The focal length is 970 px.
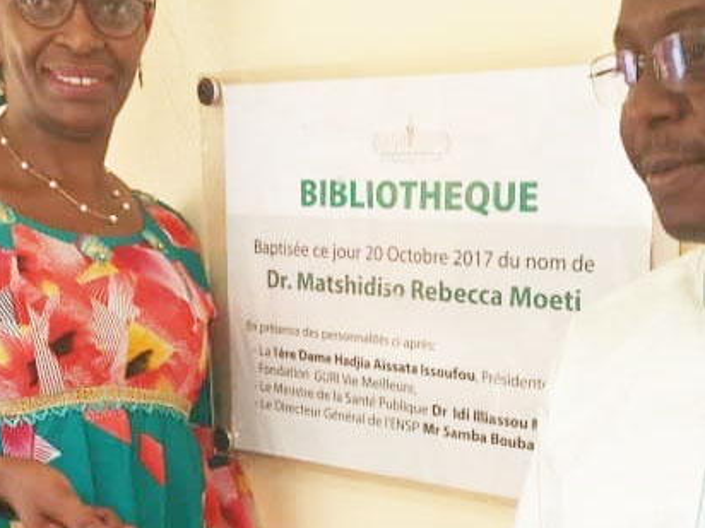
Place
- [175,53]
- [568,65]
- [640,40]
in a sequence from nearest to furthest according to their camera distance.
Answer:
[640,40], [568,65], [175,53]

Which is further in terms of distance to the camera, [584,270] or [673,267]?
[584,270]

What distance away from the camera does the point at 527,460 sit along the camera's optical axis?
114cm

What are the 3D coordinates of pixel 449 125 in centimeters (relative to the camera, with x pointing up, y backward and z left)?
(17, -117, -12)

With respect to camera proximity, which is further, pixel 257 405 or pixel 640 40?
pixel 257 405

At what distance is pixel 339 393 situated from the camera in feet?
4.35

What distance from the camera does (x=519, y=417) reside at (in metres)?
1.15

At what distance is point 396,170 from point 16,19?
49cm

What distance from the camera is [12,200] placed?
1.22 metres

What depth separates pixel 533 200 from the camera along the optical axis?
111 centimetres

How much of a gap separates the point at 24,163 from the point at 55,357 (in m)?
0.26

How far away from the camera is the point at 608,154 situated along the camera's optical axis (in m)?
1.05

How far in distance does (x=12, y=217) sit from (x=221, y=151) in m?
0.33

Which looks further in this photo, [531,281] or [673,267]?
[531,281]

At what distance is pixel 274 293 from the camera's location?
4.56ft

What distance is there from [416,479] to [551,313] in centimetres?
31

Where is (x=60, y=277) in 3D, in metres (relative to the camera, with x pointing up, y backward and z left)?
(-0.02, -1.18, 0.34)

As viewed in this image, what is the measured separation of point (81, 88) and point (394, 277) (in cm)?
45

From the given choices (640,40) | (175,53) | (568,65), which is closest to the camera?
(640,40)

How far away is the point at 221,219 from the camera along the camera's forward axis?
4.73 feet

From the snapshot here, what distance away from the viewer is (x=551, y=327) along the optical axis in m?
1.11

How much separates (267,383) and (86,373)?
0.30 m

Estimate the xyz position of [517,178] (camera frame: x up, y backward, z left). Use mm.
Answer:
(100, -1120, -193)
